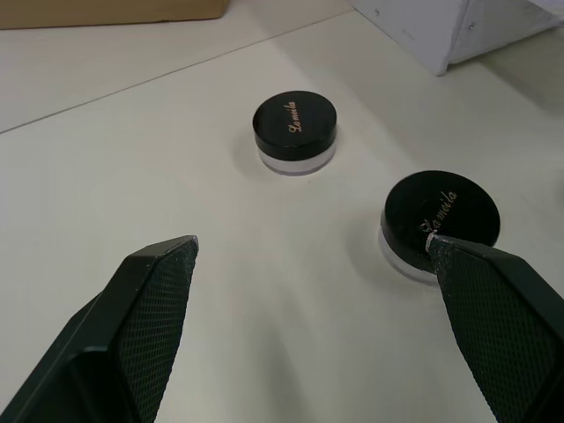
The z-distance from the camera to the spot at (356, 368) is 15.1 centimetres.
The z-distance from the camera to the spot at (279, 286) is 17.9 centimetres.
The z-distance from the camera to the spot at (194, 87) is 29.0 centimetres.
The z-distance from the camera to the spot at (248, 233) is 20.1 centimetres.
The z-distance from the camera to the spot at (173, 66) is 31.1 centimetres.
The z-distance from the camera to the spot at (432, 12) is 23.4 centimetres.
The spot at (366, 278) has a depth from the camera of 17.4 centimetres.
